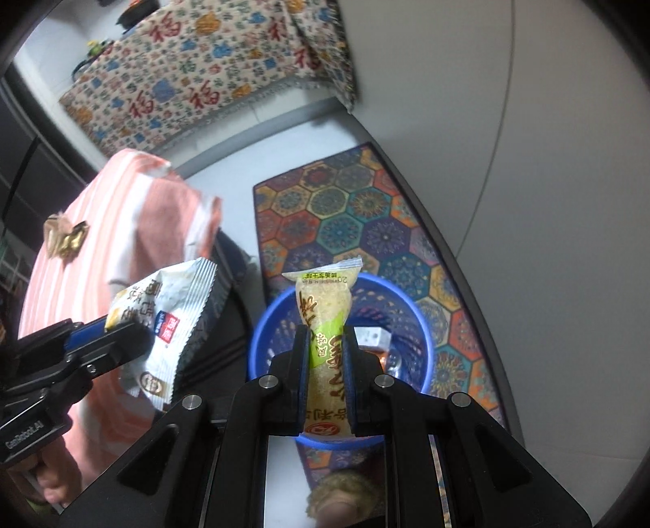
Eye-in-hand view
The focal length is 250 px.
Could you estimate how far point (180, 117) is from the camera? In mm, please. About 769mm from the camera.
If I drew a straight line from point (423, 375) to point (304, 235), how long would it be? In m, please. Approximately 0.527m.
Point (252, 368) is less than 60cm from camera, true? yes
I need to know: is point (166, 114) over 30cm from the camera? yes
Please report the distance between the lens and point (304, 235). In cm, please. That's 72.3cm.
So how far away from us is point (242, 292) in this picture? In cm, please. The camera is 68.3cm from point (242, 292).
